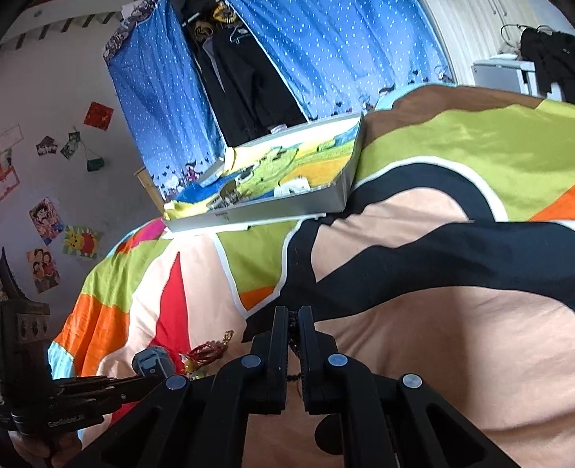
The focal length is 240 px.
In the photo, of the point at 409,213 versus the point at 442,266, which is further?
the point at 409,213

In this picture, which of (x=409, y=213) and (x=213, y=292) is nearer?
(x=409, y=213)

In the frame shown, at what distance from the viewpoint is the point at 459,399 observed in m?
0.102

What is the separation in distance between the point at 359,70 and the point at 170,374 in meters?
1.039

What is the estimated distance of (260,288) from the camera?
0.875 feet

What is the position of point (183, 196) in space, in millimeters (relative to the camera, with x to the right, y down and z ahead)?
(-218, -80, 471)

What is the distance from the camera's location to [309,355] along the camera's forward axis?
0.080 m

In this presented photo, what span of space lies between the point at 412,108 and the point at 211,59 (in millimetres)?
991

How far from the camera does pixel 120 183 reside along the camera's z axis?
204.5cm

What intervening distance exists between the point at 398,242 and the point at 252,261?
0.172 metres

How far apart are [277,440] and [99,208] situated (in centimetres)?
252.3

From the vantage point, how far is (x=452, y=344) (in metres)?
0.129

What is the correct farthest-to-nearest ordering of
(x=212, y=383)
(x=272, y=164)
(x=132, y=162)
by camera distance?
1. (x=132, y=162)
2. (x=272, y=164)
3. (x=212, y=383)

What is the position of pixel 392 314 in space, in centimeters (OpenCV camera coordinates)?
(8.8, 6.6, 18.0)

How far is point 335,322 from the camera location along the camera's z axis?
20.8 cm

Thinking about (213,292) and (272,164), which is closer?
(213,292)

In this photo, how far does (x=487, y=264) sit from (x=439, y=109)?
28.1 cm

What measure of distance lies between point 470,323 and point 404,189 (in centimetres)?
17.1

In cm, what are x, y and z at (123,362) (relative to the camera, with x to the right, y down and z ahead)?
(-28.4, 21.2, 29.7)

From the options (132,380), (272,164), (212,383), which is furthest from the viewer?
(272,164)

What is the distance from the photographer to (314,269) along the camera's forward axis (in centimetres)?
24.5

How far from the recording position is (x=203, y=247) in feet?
1.199

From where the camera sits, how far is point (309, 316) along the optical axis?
107 millimetres
